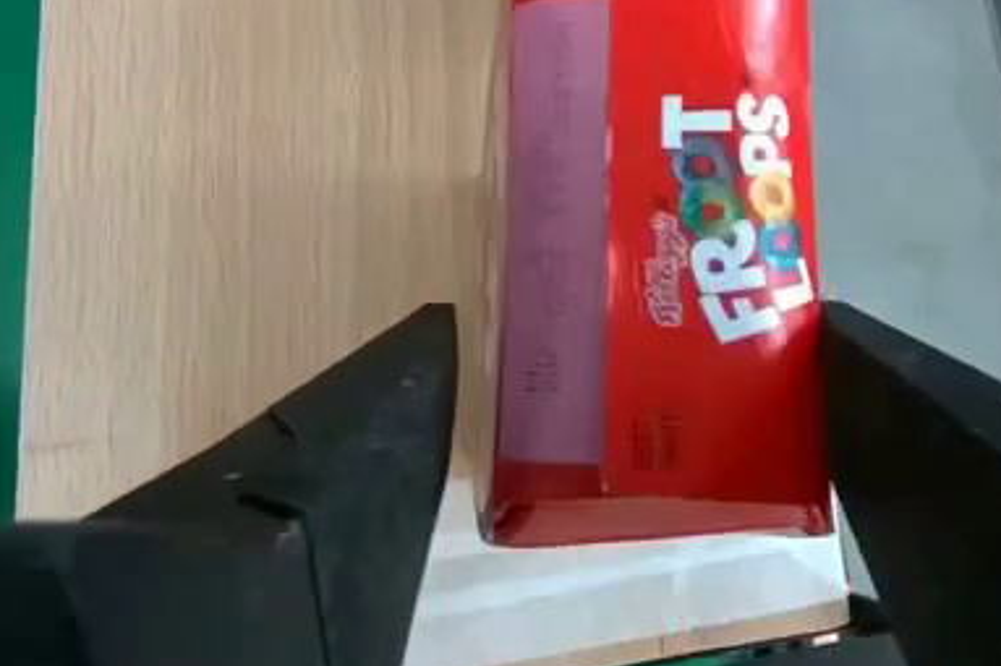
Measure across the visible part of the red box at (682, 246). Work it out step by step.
True size: about 3.7 cm
Edges: (500, 246), (814, 246)
Apparent size = 814 - 500 = 314 px
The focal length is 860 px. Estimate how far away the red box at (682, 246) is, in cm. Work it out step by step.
Depth = focal length * true size / apparent size = 860 * 3.7 / 314 = 10.1 cm
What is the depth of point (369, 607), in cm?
7.5
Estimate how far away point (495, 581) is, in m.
0.201
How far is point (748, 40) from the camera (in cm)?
10.4
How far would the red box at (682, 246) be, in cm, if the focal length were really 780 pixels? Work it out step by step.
Depth = focal length * true size / apparent size = 780 * 3.7 / 314 = 9.2 cm
